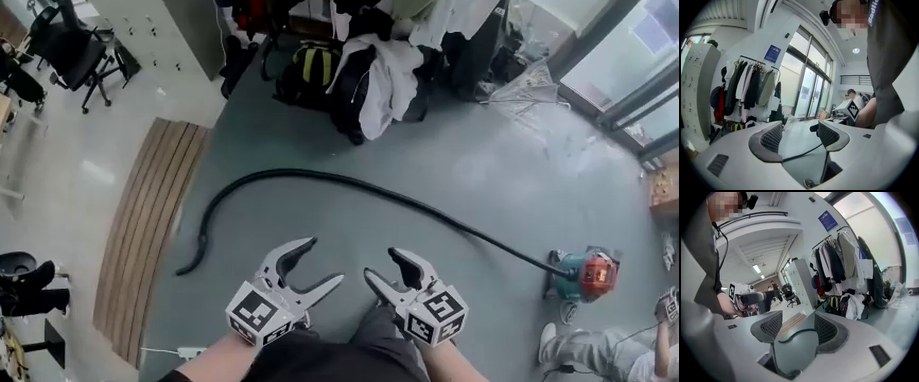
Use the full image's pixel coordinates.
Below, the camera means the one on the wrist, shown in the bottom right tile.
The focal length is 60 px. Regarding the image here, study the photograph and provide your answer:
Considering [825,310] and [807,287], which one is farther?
[807,287]

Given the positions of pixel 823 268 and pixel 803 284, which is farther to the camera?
pixel 803 284

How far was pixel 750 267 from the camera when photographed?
2.21 metres

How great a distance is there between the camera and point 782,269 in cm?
505.8

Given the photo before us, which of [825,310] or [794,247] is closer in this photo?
[825,310]

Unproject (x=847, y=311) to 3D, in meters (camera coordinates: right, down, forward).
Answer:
(0.741, 0.404, 0.645)

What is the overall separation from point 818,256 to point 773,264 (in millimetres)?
3869

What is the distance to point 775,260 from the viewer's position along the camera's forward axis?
3424mm

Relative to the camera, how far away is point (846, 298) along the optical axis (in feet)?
2.62

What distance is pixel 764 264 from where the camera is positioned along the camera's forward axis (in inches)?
95.57

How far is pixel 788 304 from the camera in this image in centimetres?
308.6

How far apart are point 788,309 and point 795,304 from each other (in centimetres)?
50.6

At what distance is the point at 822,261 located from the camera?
0.91m

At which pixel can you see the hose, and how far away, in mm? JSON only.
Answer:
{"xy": [796, 333], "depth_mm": 955}

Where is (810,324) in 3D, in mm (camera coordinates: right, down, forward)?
(257, 869, 1070)

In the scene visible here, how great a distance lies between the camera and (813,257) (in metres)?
1.11

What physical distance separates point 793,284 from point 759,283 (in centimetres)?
417.8

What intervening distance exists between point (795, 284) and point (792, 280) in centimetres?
24.8
